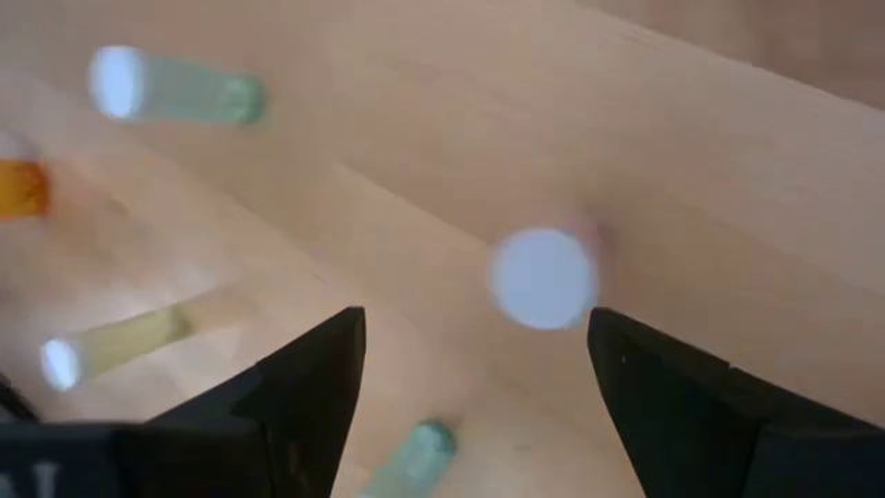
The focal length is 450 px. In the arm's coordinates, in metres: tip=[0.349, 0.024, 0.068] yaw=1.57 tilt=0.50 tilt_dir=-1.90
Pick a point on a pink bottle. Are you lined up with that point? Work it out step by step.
Pink bottle: pixel (544, 277)
Spot straight below the gripper: (509, 309)
Gap right in the image ≈ 0.009 m
Gap up in the image ≈ 0.010 m
Image right, in the arm's axes = (cos(yaw), sin(yaw)) = (cos(1.57), sin(1.57)) = (0.001, 1.000)
Image up, in the arm's axes = (-sin(yaw), cos(yaw)) = (-1.000, 0.001)
Move = gap right × image right + gap up × image up = 0.009 × (0.001, 1.000) + 0.010 × (-1.000, 0.001) = (-0.010, 0.009) m
Target = tip + move = (0.349, 0.024) + (-0.010, 0.009) = (0.339, 0.033) m
Distance to move = √((-0.010)² + 0.009²) = 0.013 m
Lined up (within 0.02 m)? 0.013 < 0.02, so yes
